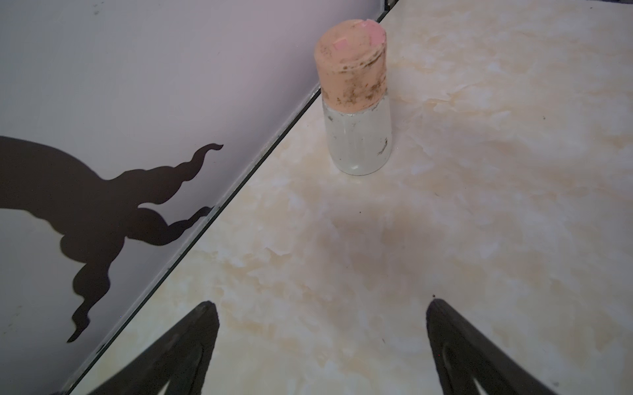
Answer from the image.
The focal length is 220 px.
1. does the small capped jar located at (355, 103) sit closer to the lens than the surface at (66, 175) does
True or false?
True.
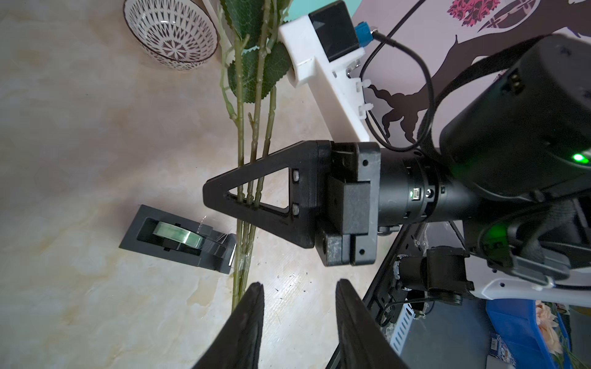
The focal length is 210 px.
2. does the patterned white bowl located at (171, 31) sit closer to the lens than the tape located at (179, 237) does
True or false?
False.
